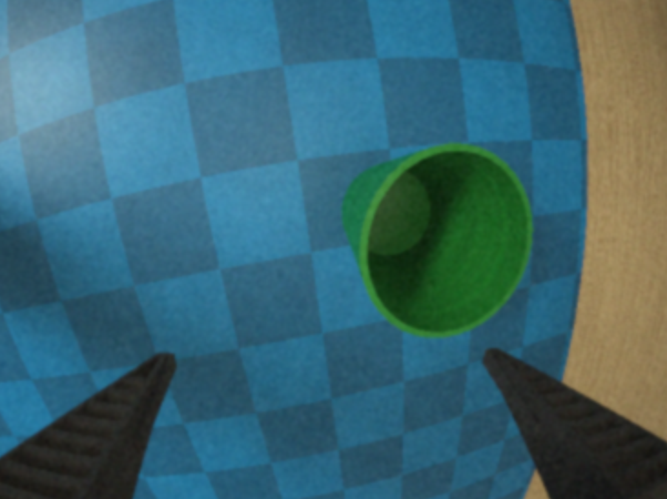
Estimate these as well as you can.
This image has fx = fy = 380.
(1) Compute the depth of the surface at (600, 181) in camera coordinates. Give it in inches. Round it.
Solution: approximately 50 in
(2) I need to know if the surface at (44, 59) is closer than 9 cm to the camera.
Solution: no
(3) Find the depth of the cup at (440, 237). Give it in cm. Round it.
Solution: approximately 22 cm
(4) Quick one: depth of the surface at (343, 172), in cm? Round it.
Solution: approximately 22 cm
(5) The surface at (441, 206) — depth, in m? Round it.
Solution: approximately 0.22 m
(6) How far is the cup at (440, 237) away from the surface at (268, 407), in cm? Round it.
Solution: approximately 17 cm
